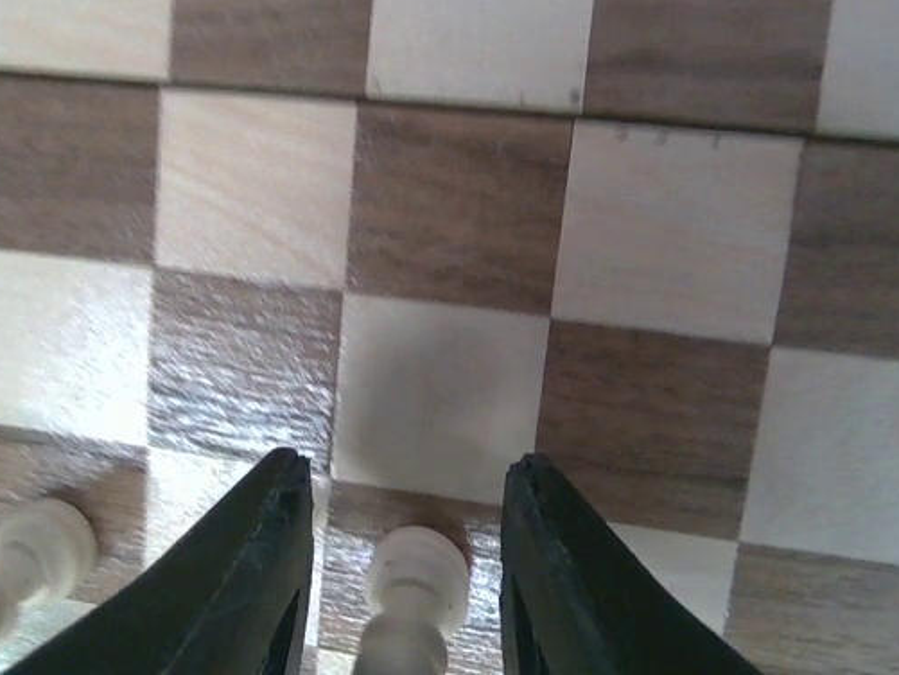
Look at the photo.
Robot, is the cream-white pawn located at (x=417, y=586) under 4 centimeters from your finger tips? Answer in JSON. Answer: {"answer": true}
